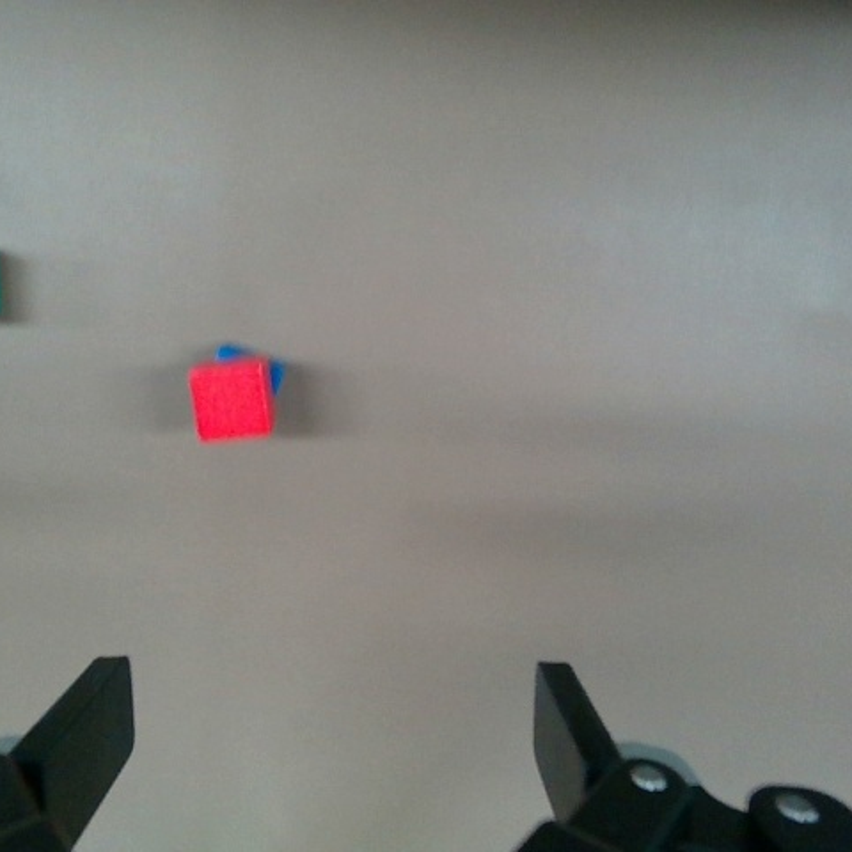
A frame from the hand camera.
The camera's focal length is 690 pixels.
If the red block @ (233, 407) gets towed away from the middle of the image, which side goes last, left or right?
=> right
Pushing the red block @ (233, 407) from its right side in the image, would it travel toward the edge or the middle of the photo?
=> the edge
